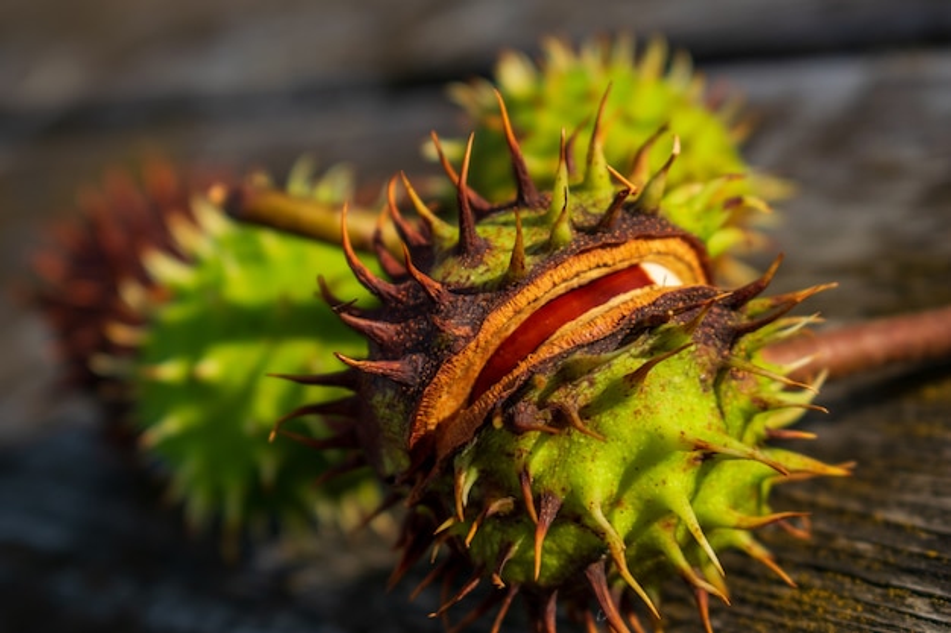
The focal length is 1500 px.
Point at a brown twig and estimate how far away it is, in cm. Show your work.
Pixel: (301, 216)
Opposite edges: (210, 193), (398, 240)
Apparent span = sqrt((398 - 210)^2 + (240 - 193)^2) = 194 px
Physical span: about 2.3 cm
Depth = focal length * physical span / apparent span = 1500 * 2.3 / 194 = 17.8 cm
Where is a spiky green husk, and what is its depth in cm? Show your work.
Pixel: (210, 345)
Opposite edges: (122, 175), (301, 521)
Apparent span = sqrt((301 - 122)^2 + (521 - 175)^2) = 390 px
Physical span: about 5.1 cm
Depth = focal length * physical span / apparent span = 1500 * 5.1 / 390 = 19.6 cm
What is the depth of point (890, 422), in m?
0.179
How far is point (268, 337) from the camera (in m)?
0.188
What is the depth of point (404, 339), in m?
0.148
